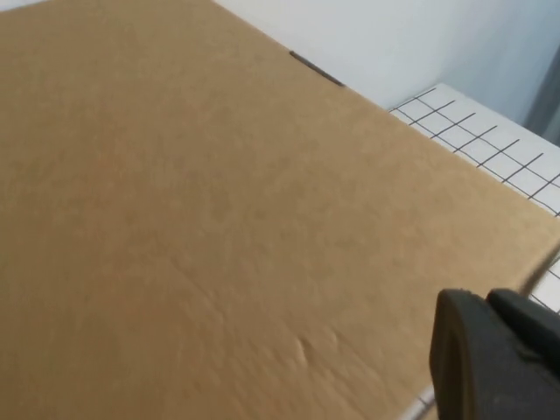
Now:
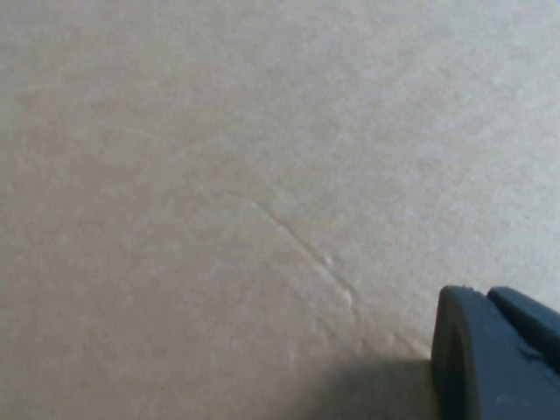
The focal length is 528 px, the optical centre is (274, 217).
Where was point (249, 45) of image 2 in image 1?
[178, 164]
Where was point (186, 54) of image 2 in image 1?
[136, 172]
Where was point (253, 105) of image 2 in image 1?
[176, 203]
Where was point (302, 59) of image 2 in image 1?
[212, 172]
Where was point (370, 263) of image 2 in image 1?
[238, 297]
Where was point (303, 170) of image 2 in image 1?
[203, 242]
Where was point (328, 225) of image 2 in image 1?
[214, 275]
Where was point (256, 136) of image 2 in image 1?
[176, 222]
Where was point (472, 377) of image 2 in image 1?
on the gripper
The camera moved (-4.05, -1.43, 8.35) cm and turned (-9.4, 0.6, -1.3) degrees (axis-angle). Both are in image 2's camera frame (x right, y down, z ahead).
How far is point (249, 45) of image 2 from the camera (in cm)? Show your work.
Match in image 1: (178, 164)
Lens distortion: small
Without the rotation = (178, 164) rotated by (9.4, -0.6, 1.3) degrees = (171, 72)
Disparity in x = 171 − 249 = -78 px
Pixels from centre = 171 − 274 = -103 px
Depth = (focal length × move right − pixels from centre × move ahead) ÷ disparity = (528 × (-4.05) − (-103) × 8.35) ÷ (-78) = (-2138.4 − (-860.05)) ÷ (-78) = -1278.35 ÷ (-78) = 16.4 cm
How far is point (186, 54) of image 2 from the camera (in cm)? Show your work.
Match in image 1: (136, 172)
Lens distortion: small
Without the rotation = (136, 172) rotated by (9.4, -0.6, 1.3) degrees = (128, 79)
Disparity in x = 128 − 186 = -58 px
Pixels from centre = 128 − 274 = -146 px
Depth = (focal length × move right − pixels from centre × move ahead) ÷ disparity = (528 × (-4.05) − (-146) × 8.35) ÷ (-58) = (-2138.4 − (-1219.1)) ÷ (-58) = -919.3 ÷ (-58) = 15.8 cm
